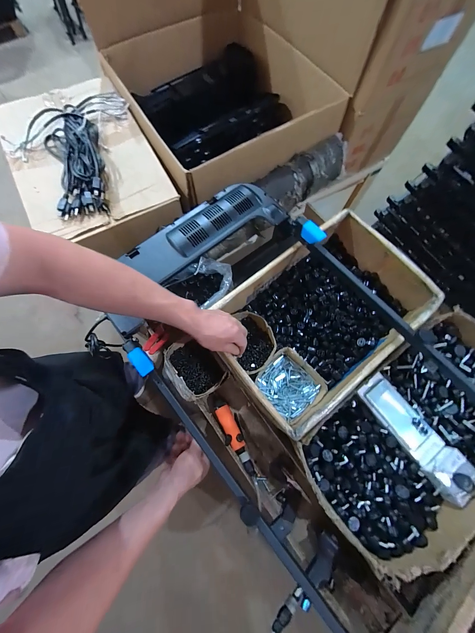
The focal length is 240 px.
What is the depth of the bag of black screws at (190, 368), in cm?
69.9
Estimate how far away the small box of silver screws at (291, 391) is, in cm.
65.1
